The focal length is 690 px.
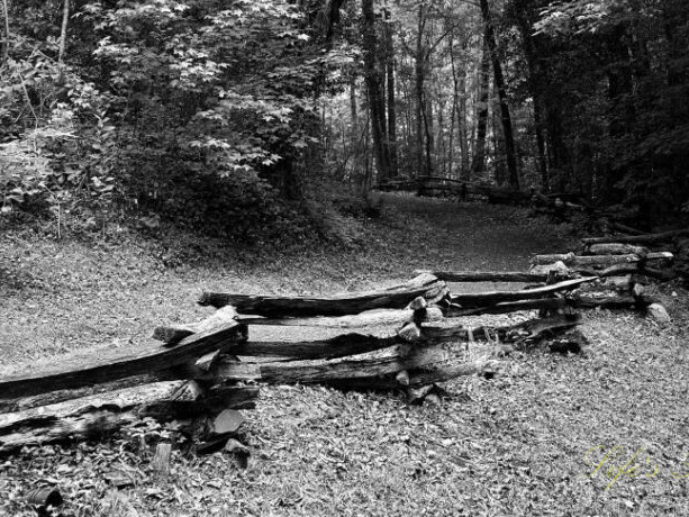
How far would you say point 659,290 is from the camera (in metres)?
15.4

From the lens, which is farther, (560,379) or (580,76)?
(580,76)

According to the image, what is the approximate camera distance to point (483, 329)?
33.8 ft

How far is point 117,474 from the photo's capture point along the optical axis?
5.34 m

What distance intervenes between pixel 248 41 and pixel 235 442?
1069 centimetres

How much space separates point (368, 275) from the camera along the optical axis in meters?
15.3

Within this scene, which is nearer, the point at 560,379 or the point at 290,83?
the point at 560,379

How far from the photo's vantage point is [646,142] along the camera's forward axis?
57.1 ft

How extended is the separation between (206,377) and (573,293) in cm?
858

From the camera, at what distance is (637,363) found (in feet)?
36.4

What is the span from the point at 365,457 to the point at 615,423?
409 centimetres

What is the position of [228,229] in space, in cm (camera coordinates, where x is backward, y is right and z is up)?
(-1518, -252, 64)

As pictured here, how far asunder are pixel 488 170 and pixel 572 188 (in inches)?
447

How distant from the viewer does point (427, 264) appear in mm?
17081

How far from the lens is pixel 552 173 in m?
27.3

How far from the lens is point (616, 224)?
2038cm

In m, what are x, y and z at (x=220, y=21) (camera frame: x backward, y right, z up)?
(-13.47, -2.41, 4.64)

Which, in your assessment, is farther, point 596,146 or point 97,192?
point 596,146

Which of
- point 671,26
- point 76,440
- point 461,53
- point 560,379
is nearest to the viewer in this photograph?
point 76,440

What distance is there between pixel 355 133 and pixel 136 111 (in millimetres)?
23463

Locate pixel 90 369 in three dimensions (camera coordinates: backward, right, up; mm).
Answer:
(-5514, -1991, -866)

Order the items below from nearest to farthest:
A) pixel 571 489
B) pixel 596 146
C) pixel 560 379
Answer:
1. pixel 571 489
2. pixel 560 379
3. pixel 596 146
